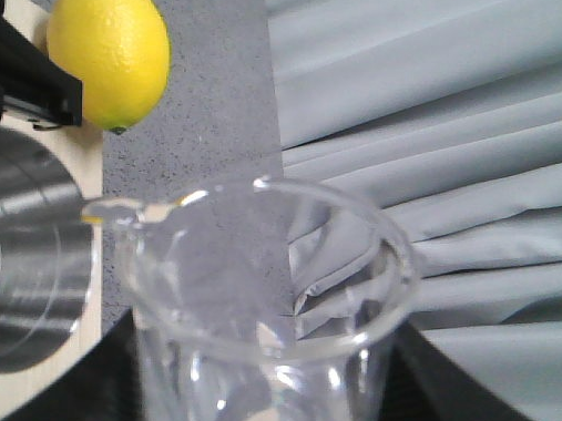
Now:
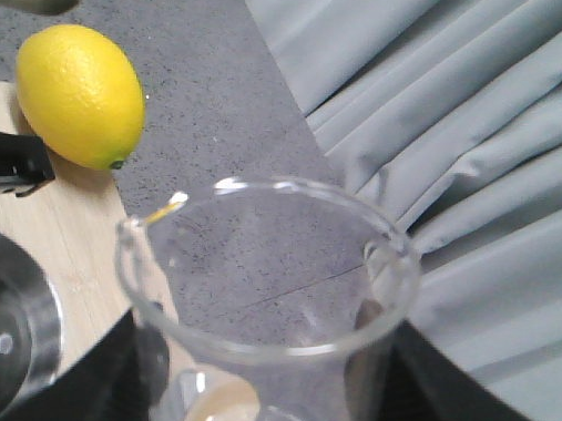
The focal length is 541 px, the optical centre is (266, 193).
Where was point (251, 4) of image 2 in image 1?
[271, 27]
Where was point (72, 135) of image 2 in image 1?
[89, 86]
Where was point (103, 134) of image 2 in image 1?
[120, 97]
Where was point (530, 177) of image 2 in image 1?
[461, 286]
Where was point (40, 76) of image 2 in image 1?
[82, 18]
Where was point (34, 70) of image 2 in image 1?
[79, 9]
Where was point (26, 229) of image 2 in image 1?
hidden
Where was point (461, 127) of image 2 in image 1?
[419, 218]
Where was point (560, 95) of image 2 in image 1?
[513, 225]
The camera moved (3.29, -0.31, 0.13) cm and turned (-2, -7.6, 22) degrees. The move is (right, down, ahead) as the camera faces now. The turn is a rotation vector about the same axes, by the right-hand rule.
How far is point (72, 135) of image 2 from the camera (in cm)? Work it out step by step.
In image 1: (89, 86)
Lens distortion: small
With the camera's turn undone = (89, 86) rotated by (2, 7.6, -22) degrees = (134, 130)
Disparity in x = 134 - 72 = 62 px
Pixels from centre = 134 - 266 = -132 px
Depth = (focal length * move right - pixels from centre * move ahead) / disparity = (541 * 3.29 - (-132) * 0.13) / 62 = (1779.89 - (-17.16)) / 62 = 1797.05 / 62 = 29.0 cm
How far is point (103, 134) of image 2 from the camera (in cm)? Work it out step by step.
In image 1: (120, 97)
Lens distortion: small
With the camera's turn undone = (120, 97) rotated by (2, 7.6, -22) degrees = (165, 128)
Disparity in x = 165 - 103 = 62 px
Pixels from centre = 165 - 266 = -101 px
Depth = (focal length * move right - pixels from centre * move ahead) / disparity = (541 * 3.29 - (-101) * 0.13) / 62 = (1779.89 - (-13.13)) / 62 = 1793.02 / 62 = 28.9 cm
